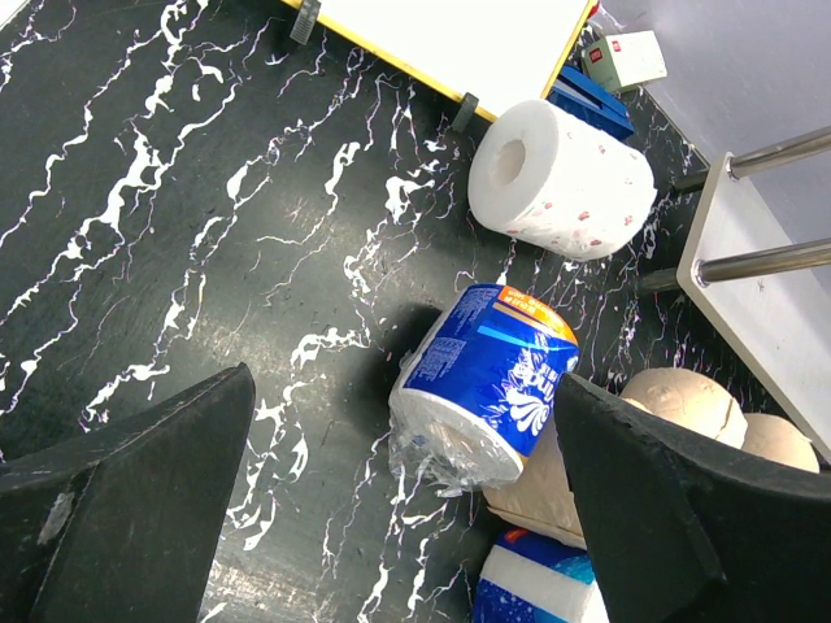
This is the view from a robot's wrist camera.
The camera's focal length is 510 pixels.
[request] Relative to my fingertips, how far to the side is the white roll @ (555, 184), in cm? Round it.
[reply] 11 cm to the right.
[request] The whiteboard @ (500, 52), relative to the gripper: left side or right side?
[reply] Right.
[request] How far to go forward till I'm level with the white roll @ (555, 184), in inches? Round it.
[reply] 9 in.
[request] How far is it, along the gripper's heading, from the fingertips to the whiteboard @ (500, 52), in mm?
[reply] 357 mm.
